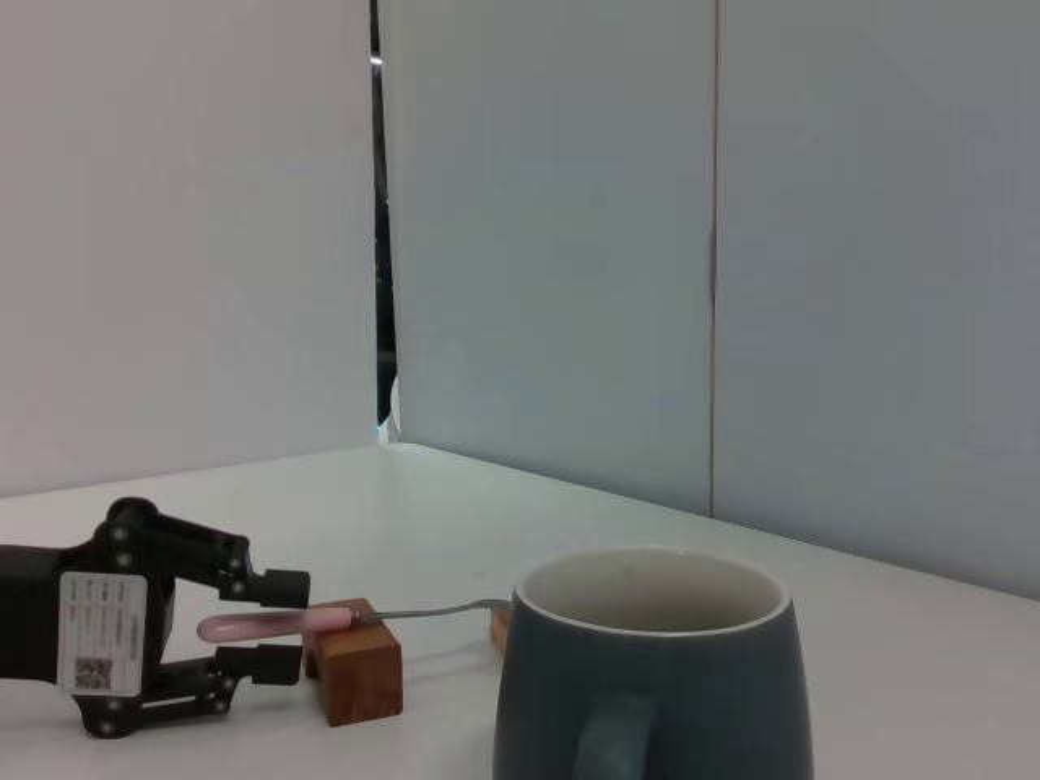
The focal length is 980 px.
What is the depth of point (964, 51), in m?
0.545
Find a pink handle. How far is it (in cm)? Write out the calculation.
Position in the image: (218, 629)
Endpoints: (197, 631), (352, 616)
Size in the image = √((352 - 197)² + (631 - 616)²) = 156 px
True size ≈ 6.4 cm
Distance = focal length × true size / size in the image = 980 × 6.4 / 156 = 40.2 cm
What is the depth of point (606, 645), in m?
0.257
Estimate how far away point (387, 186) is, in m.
1.001
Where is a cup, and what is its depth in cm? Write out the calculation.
Position in the image: (652, 667)
Endpoints: (504, 662), (801, 662)
Size in the image = 801 - 504 = 297 px
True size ≈ 8.4 cm
Distance = focal length × true size / size in the image = 980 × 8.4 / 297 = 27.7 cm
